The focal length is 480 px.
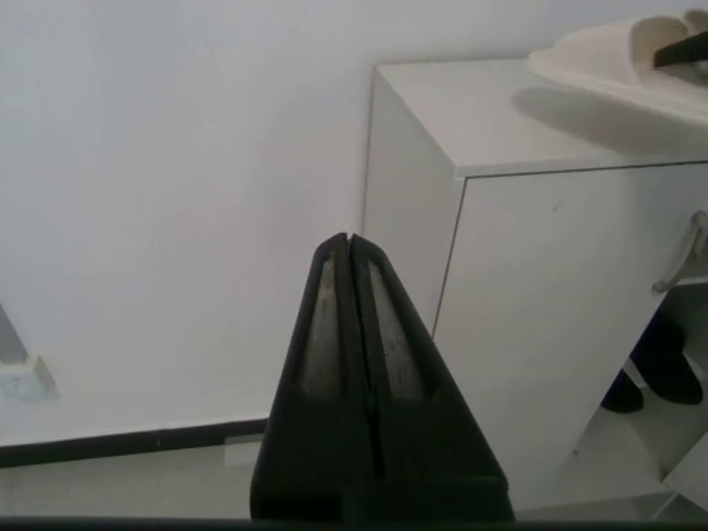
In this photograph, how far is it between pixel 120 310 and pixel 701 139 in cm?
69.2

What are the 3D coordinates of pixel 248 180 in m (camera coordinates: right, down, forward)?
(-0.134, -0.107, 0.598)

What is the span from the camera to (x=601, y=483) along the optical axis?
81.0cm

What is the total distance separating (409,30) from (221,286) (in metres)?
0.415

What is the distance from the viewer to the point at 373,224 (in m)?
0.603

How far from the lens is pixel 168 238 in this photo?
623 mm

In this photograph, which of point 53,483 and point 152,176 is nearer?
point 152,176

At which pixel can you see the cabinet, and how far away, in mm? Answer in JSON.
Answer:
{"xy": [547, 295], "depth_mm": 430}

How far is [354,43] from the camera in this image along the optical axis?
0.529m

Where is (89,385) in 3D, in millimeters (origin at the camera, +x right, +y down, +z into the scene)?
(-443, 201, 761)

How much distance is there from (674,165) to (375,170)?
0.293m

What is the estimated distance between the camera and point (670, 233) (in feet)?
1.380

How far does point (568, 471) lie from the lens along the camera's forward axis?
81.6 centimetres

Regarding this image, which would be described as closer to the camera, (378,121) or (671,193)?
(671,193)

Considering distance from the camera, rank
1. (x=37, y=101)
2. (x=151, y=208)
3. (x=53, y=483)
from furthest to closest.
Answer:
(x=53, y=483) → (x=151, y=208) → (x=37, y=101)

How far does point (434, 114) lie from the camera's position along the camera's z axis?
416 mm

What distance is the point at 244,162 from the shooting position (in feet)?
1.915

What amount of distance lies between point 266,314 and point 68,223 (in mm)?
307
